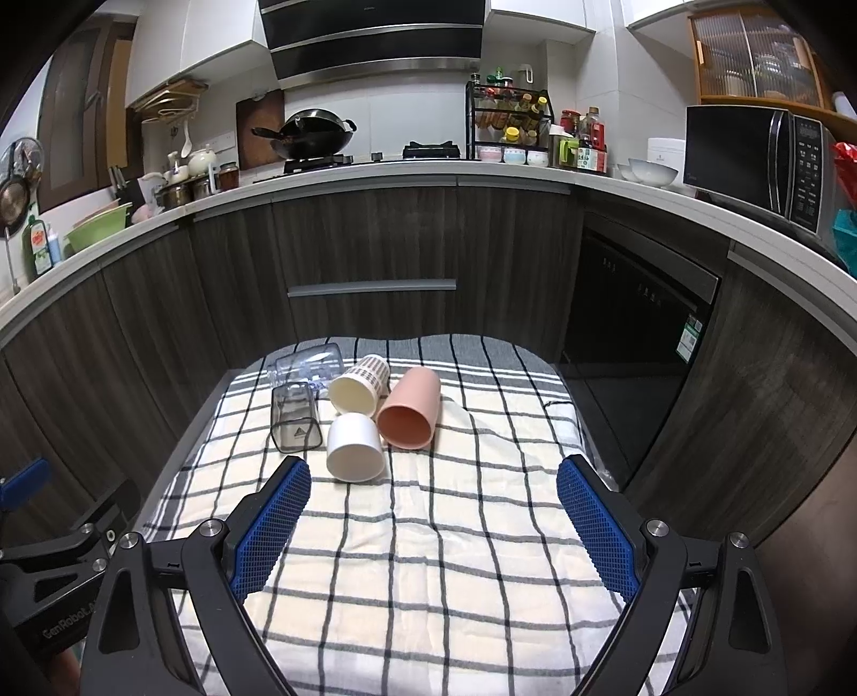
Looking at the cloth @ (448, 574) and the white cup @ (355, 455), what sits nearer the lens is the cloth.
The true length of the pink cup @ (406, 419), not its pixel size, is 119 millimeters.
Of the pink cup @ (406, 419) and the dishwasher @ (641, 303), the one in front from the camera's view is the pink cup.
